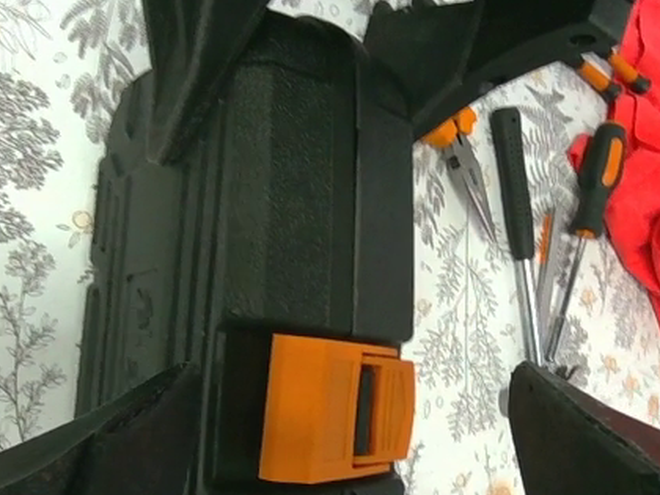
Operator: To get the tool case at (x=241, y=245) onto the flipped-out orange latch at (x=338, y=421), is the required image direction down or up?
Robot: down
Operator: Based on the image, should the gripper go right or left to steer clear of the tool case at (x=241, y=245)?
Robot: right
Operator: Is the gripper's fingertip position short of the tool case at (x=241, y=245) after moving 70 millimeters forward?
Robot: No
